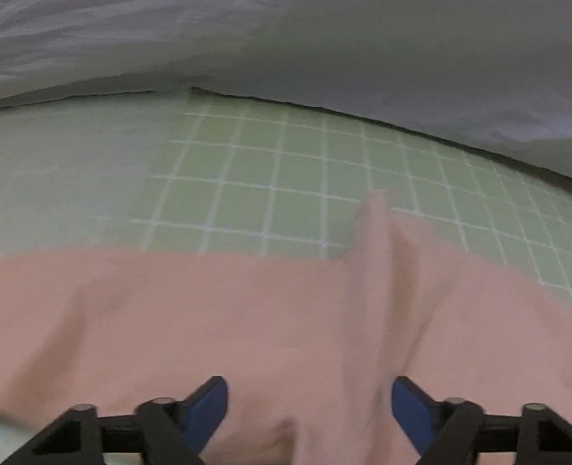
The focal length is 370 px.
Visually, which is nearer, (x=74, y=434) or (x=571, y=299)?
(x=74, y=434)

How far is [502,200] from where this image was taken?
1.023 ft

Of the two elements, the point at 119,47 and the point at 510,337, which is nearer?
the point at 510,337

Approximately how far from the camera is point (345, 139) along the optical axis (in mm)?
328

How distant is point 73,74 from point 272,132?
0.216m

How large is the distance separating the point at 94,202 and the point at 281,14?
0.683 ft

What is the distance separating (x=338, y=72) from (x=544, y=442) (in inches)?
12.78

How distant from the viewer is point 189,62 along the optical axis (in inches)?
12.37

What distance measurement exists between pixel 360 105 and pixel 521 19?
181mm

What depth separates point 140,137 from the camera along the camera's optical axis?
297 mm

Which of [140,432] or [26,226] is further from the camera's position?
[26,226]

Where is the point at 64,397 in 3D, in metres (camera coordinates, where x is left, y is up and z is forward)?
(0.112, -0.075, 0.148)

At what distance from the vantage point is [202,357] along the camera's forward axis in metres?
0.171

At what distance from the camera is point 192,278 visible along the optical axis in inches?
8.07

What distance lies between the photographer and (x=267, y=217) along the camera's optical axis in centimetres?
25.0

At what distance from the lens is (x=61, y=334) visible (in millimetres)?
168

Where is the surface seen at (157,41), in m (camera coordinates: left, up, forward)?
(0.116, 0.178, 0.292)
